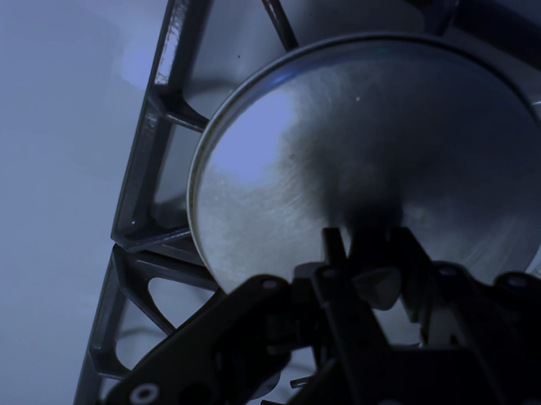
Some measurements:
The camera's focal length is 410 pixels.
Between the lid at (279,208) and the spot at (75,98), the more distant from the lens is the spot at (75,98).
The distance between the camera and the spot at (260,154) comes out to 15.5 centimeters.
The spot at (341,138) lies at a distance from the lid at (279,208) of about 3.9 centimeters.
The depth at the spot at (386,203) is 16.2 centimeters.
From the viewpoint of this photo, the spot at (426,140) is 14.8 centimeters away.
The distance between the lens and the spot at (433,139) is 14.7 centimeters.
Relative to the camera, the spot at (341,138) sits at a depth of 14.9 centimeters.
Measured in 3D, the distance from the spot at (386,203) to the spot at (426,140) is 2.9 centimeters.
